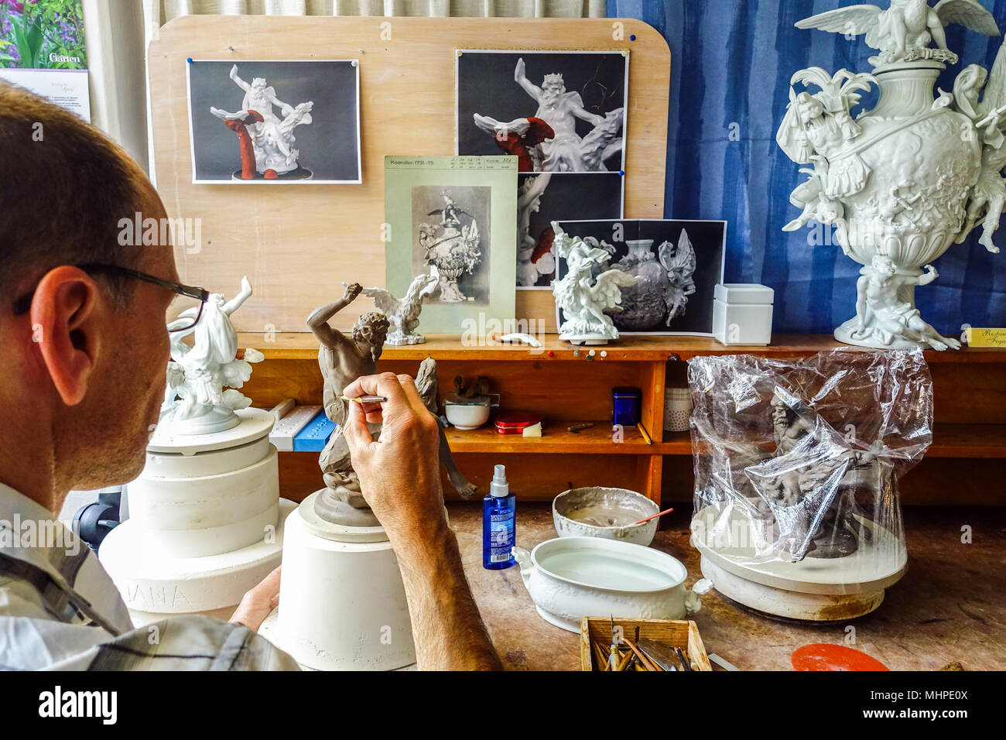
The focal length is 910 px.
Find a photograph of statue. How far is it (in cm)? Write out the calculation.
Location: (453, 240)
Endpoints: (436, 157), (469, 330)
Size in the image = √((469 - 436)² + (330 - 157)²) = 176 px
True size ≈ 28.2 cm
Distance from the camera = focal length · true size / size in the image = 910 · 28.2 / 176 = 145.8 cm
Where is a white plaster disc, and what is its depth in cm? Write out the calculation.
Location: (808, 571)
Endpoints: (691, 541), (902, 573)
Size in the image = √((902 - 691)² + (573 - 541)²) = 213 px
True size ≈ 25.6 cm
Distance from the camera = focal length · true size / size in the image = 910 · 25.6 / 213 = 109.4 cm
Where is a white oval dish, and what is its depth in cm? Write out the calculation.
Location: (606, 581)
Endpoints: (521, 573), (706, 591)
Size in the image = √((706 - 521)² + (591 - 573)²) = 186 px
True size ≈ 22.5 cm
Distance from the camera = focal length · true size / size in the image = 910 · 22.5 / 186 = 110.1 cm
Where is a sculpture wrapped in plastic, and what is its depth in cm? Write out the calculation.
Location: (807, 460)
Endpoints: (698, 546), (925, 365)
Size in the image = √((925 - 698)² + (546 - 365)²) = 290 px
True size ≈ 36.7 cm
Distance from the camera = focal length · true size / size in the image = 910 · 36.7 / 290 = 115.2 cm
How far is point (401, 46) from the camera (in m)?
1.413
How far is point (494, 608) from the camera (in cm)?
112.6
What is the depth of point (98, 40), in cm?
133.6
